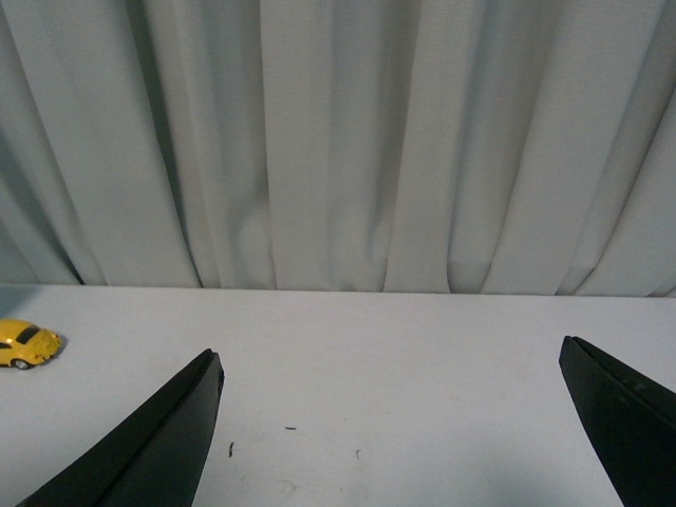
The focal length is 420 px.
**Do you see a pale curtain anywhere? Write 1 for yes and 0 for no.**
1

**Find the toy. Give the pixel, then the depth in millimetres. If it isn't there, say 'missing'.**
(29, 344), 437 millimetres

